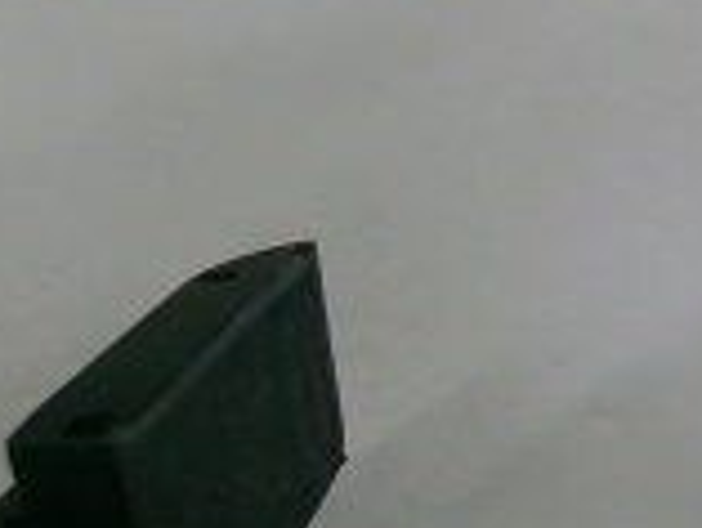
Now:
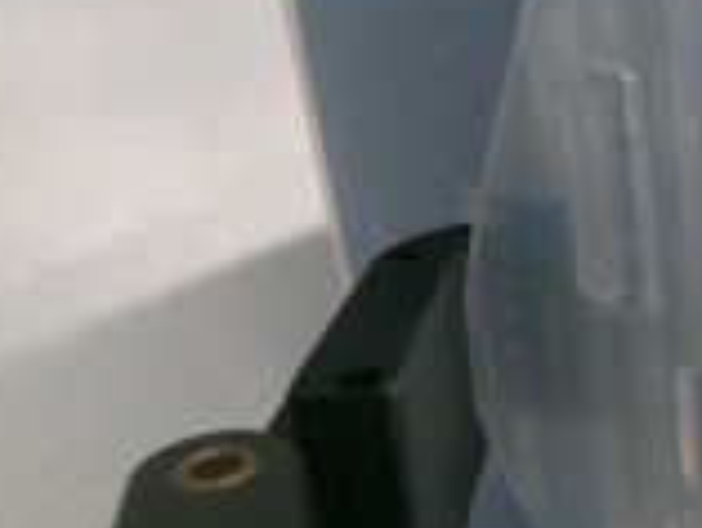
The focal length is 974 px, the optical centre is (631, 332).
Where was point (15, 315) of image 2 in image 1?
out of view
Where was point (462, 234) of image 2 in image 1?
moved
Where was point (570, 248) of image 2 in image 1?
out of view
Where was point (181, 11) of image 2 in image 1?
out of view
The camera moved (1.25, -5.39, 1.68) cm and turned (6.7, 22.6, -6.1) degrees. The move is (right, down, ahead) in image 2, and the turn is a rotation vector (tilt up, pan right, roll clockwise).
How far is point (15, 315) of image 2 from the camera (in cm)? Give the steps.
In image 1: out of view, so can't triangulate
Depth ≈ 13.8 cm
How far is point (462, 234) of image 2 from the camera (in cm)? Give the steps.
In image 1: it moved, so can't triangulate
Depth ≈ 11.5 cm
